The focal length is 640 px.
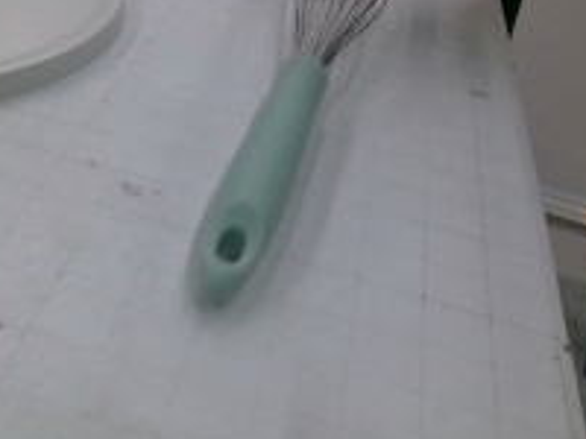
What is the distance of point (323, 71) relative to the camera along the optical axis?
0.905ft

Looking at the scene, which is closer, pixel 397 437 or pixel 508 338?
pixel 397 437

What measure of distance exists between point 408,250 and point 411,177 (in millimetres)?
46

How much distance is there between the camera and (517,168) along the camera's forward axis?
301 mm

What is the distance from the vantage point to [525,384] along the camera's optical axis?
210 millimetres

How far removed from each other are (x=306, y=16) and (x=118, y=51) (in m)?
0.121

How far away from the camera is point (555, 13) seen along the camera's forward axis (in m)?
2.317

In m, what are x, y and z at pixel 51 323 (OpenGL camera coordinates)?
(-0.072, -0.031, -0.183)

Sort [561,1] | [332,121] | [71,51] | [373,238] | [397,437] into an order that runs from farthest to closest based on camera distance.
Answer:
[561,1]
[332,121]
[71,51]
[373,238]
[397,437]

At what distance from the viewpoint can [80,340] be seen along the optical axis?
18.1cm

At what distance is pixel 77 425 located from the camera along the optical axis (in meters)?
0.163

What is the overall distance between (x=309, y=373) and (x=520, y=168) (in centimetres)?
16.1

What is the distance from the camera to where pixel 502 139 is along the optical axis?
31.7cm

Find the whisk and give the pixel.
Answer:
(259, 182)

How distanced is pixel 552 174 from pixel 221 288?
1490 millimetres

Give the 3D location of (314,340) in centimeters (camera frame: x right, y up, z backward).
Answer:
(0.6, -3.8, -20.2)

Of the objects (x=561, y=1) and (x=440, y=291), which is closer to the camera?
(x=440, y=291)

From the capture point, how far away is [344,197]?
258 mm
